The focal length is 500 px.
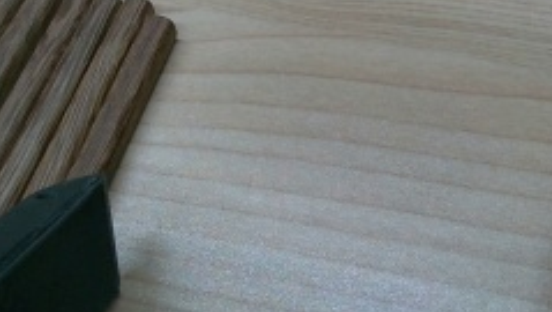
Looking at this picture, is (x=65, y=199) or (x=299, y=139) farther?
(x=299, y=139)

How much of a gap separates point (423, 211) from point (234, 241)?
0.039 metres

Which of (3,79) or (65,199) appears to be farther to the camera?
(3,79)

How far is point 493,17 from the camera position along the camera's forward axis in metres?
0.122

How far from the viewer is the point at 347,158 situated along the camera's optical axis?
0.107 m

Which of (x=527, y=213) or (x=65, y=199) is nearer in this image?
(x=65, y=199)

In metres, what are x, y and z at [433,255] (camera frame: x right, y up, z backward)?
(0.031, -0.020, -0.097)

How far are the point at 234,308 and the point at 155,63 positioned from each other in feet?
0.190

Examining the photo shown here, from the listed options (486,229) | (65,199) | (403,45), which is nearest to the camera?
(65,199)

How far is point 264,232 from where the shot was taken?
10.1cm

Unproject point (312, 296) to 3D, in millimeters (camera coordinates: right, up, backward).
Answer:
(7, -27, -95)

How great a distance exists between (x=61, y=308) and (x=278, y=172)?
1.97 inches

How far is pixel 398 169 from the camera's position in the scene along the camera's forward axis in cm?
10.5

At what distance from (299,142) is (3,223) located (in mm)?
59

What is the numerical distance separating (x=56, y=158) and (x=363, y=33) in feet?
0.246

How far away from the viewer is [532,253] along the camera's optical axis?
95 millimetres

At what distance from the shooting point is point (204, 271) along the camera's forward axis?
99 millimetres

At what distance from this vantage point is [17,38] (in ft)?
0.394

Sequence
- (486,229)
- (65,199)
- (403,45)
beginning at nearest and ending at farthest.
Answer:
(65,199) → (486,229) → (403,45)

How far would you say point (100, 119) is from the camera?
0.356ft

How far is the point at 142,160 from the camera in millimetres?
111

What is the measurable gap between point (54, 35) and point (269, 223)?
0.067 meters

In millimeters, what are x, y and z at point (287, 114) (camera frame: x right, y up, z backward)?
(3, 9, -113)
